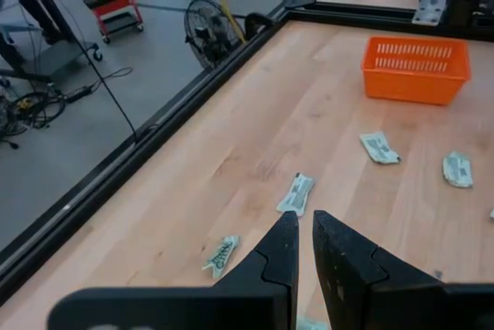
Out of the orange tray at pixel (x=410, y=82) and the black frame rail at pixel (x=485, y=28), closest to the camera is the orange tray.
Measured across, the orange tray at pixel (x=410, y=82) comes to 14.9 cm.
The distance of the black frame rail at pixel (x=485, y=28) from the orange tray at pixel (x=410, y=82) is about 26.5 cm.
